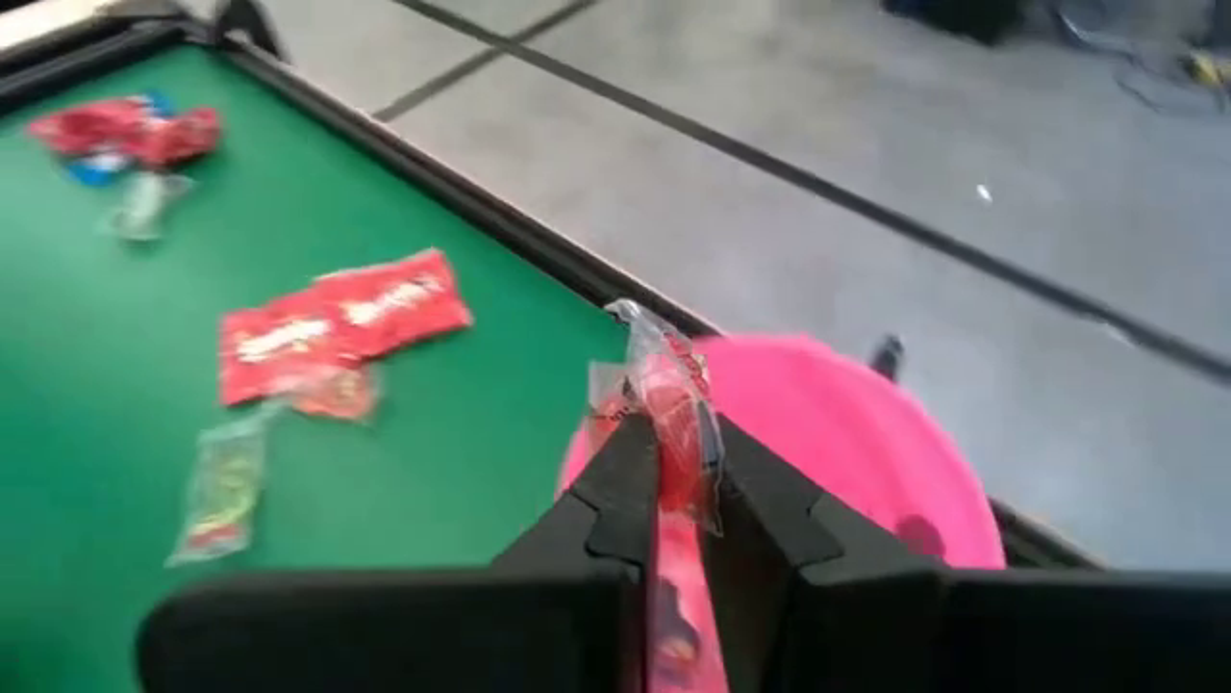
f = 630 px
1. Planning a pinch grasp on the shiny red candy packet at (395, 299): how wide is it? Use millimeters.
75mm
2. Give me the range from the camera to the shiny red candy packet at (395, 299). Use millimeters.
399mm
